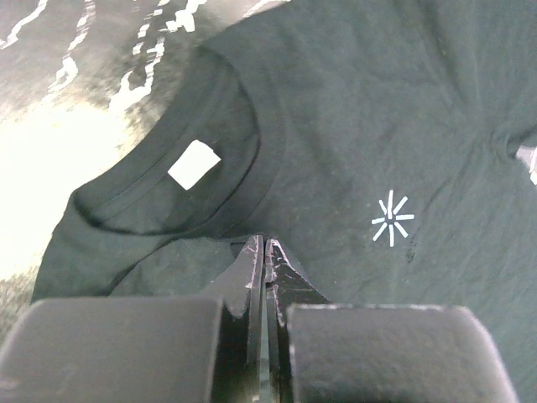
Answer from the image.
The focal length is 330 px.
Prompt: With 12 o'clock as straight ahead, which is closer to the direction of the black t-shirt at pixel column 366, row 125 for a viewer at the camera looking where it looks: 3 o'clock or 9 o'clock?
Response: 3 o'clock

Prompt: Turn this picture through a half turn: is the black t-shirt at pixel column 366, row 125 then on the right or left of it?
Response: Left

